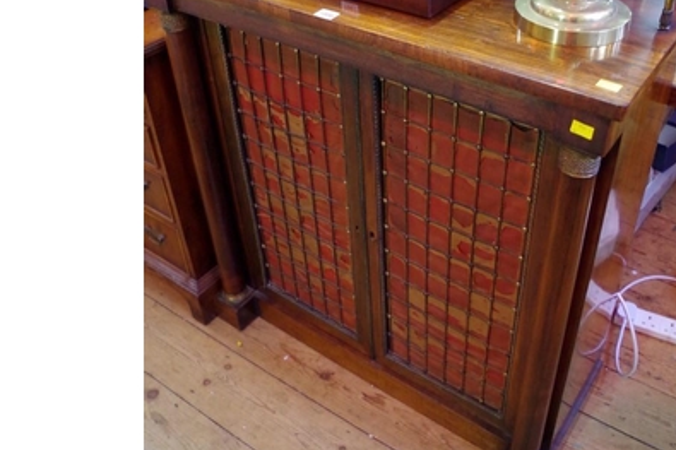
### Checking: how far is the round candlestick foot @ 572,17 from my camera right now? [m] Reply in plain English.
1.12 meters, roughly.

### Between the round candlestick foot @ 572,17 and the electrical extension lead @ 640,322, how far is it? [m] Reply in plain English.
Just about 0.90 meters.

